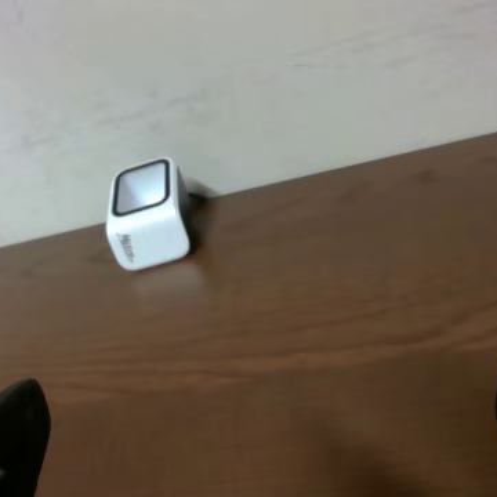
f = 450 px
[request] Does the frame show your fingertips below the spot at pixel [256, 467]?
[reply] no
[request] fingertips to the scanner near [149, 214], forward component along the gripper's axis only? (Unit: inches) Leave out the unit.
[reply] 14.9
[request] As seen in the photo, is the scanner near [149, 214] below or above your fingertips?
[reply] above
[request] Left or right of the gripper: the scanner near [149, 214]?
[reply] left
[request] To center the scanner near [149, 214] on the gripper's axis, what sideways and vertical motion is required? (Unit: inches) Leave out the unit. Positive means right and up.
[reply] -4.7, -3.8
